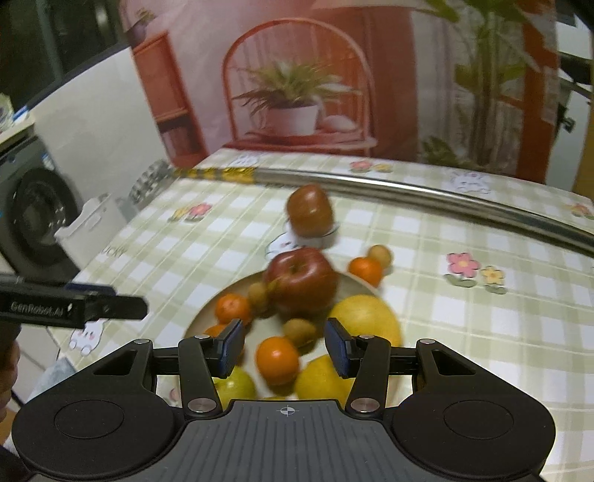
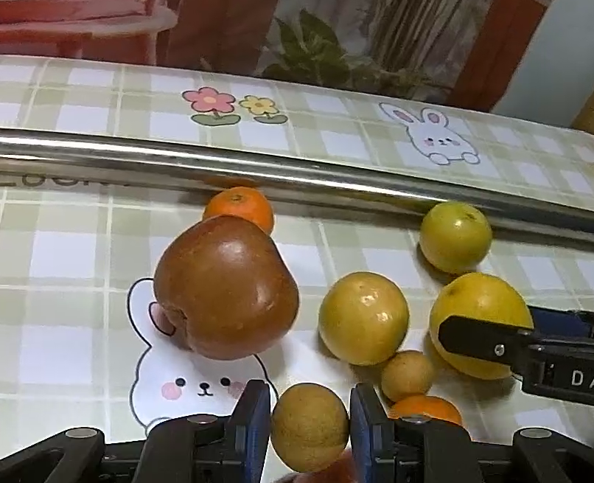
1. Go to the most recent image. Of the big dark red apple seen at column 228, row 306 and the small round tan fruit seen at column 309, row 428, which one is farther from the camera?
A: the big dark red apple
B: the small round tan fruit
A
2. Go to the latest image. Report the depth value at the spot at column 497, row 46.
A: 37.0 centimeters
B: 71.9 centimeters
B
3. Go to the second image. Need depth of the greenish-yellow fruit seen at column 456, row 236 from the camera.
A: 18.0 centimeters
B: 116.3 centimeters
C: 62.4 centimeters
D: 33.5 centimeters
D
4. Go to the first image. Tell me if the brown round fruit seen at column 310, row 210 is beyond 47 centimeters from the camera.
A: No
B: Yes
A
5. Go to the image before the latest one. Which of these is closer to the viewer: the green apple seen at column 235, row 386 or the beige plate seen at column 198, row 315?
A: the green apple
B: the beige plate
A
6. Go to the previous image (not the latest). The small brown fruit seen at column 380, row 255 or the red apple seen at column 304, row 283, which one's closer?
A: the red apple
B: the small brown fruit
A
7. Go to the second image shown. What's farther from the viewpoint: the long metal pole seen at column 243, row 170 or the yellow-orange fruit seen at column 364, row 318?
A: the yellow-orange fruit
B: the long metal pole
B
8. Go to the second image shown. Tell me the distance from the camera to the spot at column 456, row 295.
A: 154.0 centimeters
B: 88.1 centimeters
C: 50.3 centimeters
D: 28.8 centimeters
D
